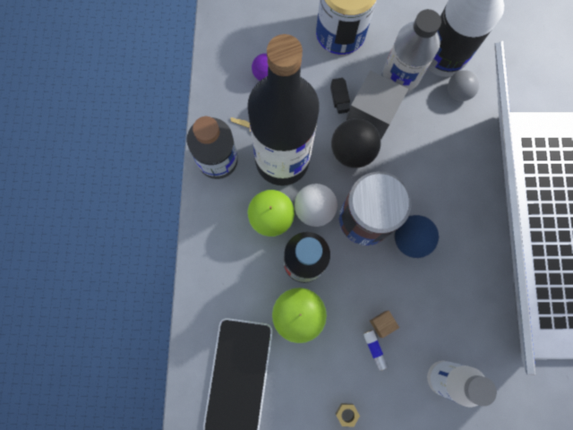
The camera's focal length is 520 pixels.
From this vantage point, how far off is the ball located at (315, 205)?
Maybe 26.1in.

Please give distance of the cube located at (377, 101) from the bottle located at (414, 50).
My estimate is 3.2in.

What's the distance between the battery located at (375, 350) and the ball located at (315, 205)?
~7.9in

Is the battery located at (375, 350) at less than 20in from the camera? True or false?
false

How far from the camera would you say the cube located at (377, 101) is?
The depth is 27.2in.

Quick one: depth of the spot at pixel (408, 205)?
Close to 23.9in.

Can you see whether the spot at pixel (267, 169) or the spot at pixel (295, 16) is farther from the camera?
The spot at pixel (295, 16) is farther.

